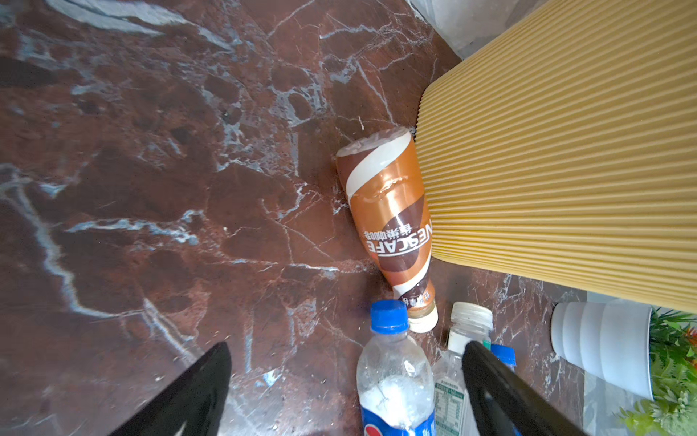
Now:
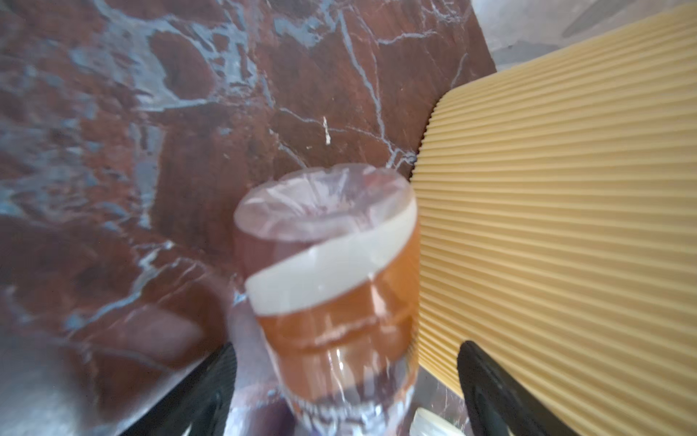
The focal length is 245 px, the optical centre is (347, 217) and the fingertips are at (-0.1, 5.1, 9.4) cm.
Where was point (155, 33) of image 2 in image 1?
[289, 95]
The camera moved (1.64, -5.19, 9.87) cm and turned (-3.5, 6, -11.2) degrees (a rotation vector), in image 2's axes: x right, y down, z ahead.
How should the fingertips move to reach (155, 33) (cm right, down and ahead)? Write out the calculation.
In image 1: (289, 95)
Lens distortion: small
Corrected for the turn = (289, 95) rotated by (3.5, -6, 11.2) degrees = (287, 60)
Parallax in x = 287 − 155 = 132 px
Pixels from centre = 287 − 347 = -60 px
Depth = (focal length × move right − pixels from centre × move ahead) ÷ parallax = (245 × 1.64 − (-60) × 9.87) ÷ 132 = (401.8 − (-592.2)) ÷ 132 = 994 ÷ 132 = 7.5 cm
Right of the camera ≈ -5.9 cm
Down from the camera ≈ -5.3 cm
Offset = (right, down, depth) − fingertips = (-5.9, -5.3, 7.5) − (-0.1, 5.1, 9.4) = (-5.8, -10.4, -1.9) cm
Between the fingers? no
